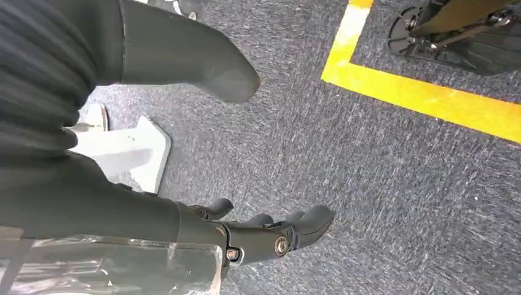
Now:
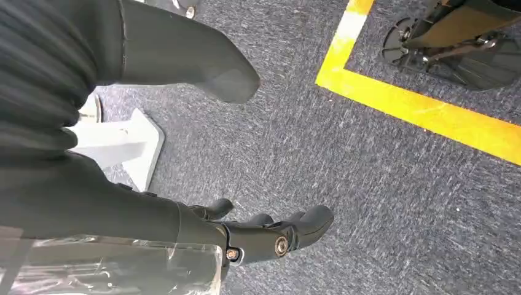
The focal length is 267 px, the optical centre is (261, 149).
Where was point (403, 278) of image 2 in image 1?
[422, 272]
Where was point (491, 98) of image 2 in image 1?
[505, 82]
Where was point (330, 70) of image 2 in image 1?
[335, 65]
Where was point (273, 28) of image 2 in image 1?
[276, 27]
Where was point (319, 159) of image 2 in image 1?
[328, 155]
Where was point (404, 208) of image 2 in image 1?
[419, 200]
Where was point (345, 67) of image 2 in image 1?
[351, 61]
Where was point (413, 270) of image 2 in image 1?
[433, 263]
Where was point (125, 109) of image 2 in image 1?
[131, 117]
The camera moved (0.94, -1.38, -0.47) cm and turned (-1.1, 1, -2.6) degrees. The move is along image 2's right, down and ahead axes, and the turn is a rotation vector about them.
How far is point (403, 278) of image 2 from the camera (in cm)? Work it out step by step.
In image 1: (422, 272)
Lens distortion: small
With the camera's turn undone = (422, 272) rotated by (1.1, -1, 2.6) degrees = (409, 272)
Shift in x = 409 - 403 = 6 px, too small to triangulate
Depth ~ 49.1 cm
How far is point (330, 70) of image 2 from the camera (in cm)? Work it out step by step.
In image 1: (335, 65)
Lens distortion: small
With the camera's turn undone = (335, 65) rotated by (1.1, -1, 2.6) degrees = (334, 63)
Shift in y = 63 - 70 = -7 px, too small to triangulate
Depth ~ 57.9 cm
